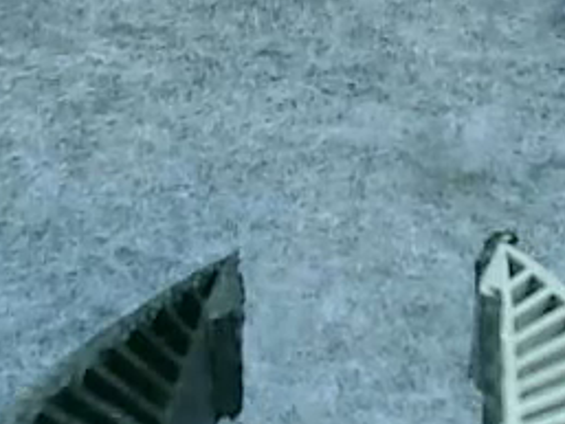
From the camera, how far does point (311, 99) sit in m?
0.210

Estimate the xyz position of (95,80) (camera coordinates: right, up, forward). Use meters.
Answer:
(-0.041, 0.029, 0.216)

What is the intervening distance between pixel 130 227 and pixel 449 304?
2.58 inches

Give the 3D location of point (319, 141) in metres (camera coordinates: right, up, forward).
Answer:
(0.008, 0.015, 0.206)

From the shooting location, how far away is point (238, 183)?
0.671ft

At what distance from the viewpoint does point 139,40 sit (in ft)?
0.716

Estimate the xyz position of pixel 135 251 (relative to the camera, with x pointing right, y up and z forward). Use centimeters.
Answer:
(-3.0, -0.8, 20.1)

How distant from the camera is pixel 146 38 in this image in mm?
218

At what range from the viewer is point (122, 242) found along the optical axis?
0.202 meters

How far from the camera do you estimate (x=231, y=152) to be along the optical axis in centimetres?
20.7

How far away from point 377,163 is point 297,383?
0.047 meters

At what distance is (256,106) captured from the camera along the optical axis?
8.27 inches

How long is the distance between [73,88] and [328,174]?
0.059 metres

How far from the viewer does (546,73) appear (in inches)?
8.14

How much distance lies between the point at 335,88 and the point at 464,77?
2.8cm

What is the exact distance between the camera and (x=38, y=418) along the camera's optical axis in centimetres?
9.9

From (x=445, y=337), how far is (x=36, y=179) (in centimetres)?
9.0

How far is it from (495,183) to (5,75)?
0.355ft
